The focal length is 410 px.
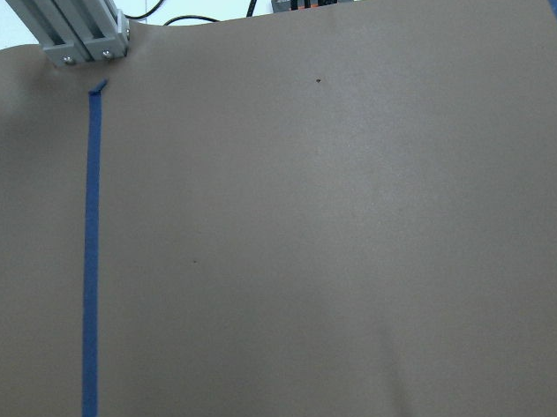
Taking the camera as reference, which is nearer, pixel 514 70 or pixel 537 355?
pixel 537 355

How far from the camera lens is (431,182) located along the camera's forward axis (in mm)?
302

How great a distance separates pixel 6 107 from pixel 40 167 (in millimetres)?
70

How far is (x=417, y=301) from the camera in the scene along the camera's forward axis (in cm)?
27.2

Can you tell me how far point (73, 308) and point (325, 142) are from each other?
21.7 centimetres

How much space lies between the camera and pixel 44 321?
0.279 m

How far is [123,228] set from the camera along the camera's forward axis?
0.985 ft

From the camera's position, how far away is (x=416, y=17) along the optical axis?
14.05 inches

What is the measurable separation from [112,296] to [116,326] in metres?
0.021

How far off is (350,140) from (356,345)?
0.151 metres

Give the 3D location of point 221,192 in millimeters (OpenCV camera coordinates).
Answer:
(-43, -12, 307)

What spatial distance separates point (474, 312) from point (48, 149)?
33.9 cm

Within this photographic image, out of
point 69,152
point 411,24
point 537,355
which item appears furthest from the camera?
point 411,24

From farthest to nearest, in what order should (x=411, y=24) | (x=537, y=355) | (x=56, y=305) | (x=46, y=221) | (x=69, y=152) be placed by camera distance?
(x=411, y=24) → (x=69, y=152) → (x=46, y=221) → (x=56, y=305) → (x=537, y=355)

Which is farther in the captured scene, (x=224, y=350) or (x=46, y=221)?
(x=46, y=221)

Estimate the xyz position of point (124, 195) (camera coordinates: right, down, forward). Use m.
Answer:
(-0.116, -0.010, 0.310)

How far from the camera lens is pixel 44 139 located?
331 mm

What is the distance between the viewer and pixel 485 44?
13.50 inches

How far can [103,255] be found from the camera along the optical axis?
0.963 ft

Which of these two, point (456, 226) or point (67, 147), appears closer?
point (456, 226)

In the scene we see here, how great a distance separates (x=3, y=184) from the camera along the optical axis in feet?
1.042

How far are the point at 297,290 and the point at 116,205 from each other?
150mm

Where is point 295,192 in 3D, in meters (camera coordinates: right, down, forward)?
(0.013, -0.012, 0.304)
